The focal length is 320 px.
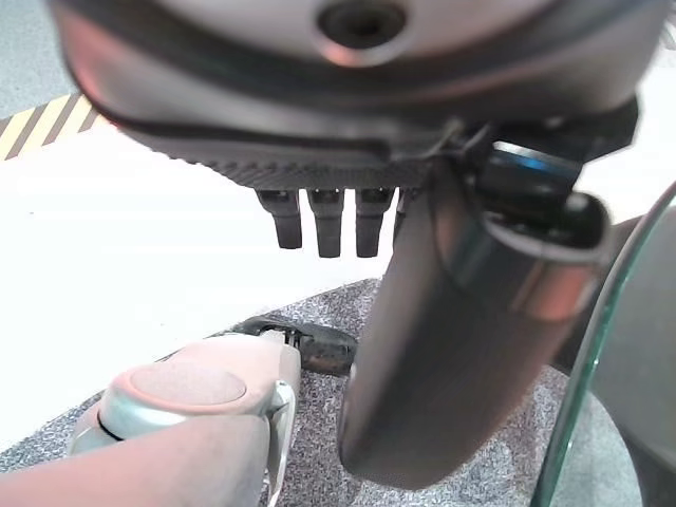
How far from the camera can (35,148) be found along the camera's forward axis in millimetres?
526

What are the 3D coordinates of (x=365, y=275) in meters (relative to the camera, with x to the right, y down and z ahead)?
(0.023, 0.013, 0.524)

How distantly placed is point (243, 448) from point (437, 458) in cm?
11.4

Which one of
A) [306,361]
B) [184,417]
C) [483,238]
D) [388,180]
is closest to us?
[483,238]

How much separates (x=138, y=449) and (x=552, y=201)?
0.502ft

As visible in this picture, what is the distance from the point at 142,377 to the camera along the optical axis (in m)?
0.17

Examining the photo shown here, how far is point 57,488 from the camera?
8.8cm

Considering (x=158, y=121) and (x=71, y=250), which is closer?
(x=158, y=121)

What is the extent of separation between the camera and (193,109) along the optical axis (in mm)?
52

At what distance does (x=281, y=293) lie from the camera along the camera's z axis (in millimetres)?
507

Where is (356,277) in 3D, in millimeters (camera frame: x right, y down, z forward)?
(7, 16, 522)

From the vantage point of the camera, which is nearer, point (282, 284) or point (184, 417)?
point (184, 417)

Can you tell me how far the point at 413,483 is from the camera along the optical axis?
0.09 metres

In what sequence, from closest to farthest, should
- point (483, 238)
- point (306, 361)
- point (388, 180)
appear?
point (483, 238) < point (388, 180) < point (306, 361)

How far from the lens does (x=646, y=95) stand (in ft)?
2.23

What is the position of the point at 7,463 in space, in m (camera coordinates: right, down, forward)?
(-0.467, 0.265, 0.421)

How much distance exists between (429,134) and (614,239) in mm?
245

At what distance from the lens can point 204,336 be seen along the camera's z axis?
0.49m

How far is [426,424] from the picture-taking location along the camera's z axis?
0.223 ft

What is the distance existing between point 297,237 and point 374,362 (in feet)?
0.34

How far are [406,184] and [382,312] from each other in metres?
0.03

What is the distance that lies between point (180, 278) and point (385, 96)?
1.736 ft

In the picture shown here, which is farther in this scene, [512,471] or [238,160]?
[512,471]
